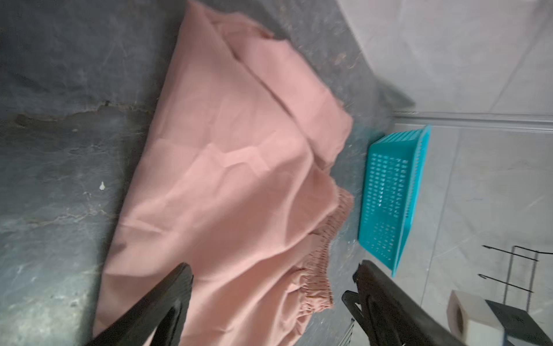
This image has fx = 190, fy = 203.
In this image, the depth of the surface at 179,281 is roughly 8.3 cm.
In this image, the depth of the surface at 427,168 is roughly 65.8 cm.
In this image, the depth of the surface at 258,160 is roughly 16.1 cm.
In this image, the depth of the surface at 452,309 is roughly 16.9 cm.
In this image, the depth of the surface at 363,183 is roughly 51.7 cm.
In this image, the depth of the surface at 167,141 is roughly 11.9 cm.
